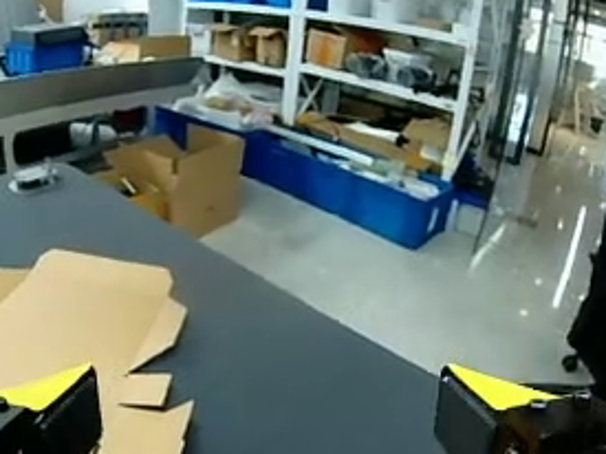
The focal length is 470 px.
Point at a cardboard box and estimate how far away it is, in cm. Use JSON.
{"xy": [197, 179], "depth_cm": 203.9}
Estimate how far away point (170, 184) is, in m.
1.922
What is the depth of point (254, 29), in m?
3.012
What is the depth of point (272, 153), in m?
2.704
